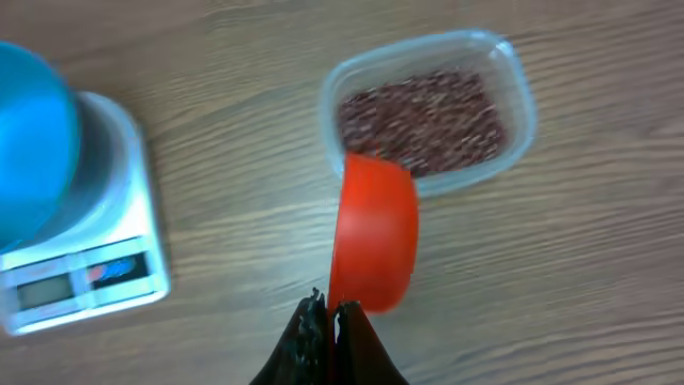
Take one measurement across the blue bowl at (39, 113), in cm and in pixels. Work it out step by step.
Actual span ≈ 12.6 cm
Opposite edges: (40, 58), (40, 228)
Span in pixels = 228 - 58 = 170 px
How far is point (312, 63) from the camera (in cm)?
35.1
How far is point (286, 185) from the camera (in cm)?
33.8
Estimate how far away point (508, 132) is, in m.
0.28
